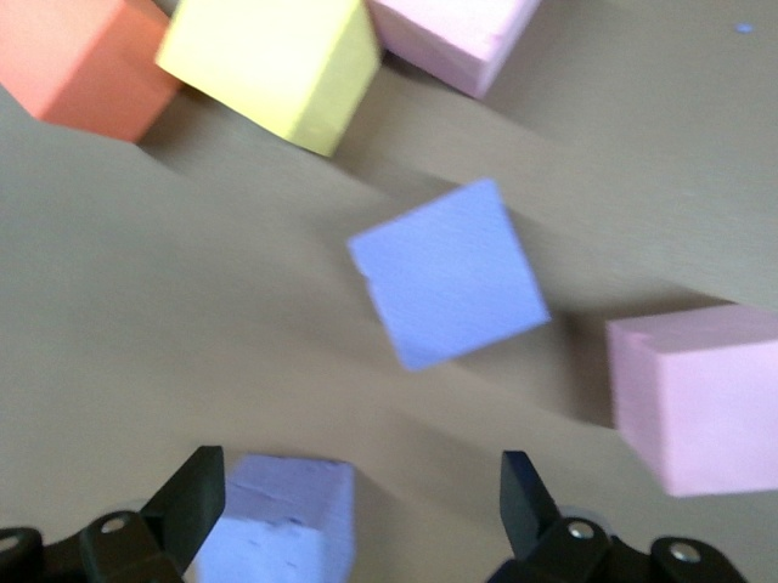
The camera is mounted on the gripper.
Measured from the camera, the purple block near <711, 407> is 17.6 centimeters away.
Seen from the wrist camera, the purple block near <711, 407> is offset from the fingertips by 13.1 centimeters to the right.
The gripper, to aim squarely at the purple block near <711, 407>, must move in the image up.
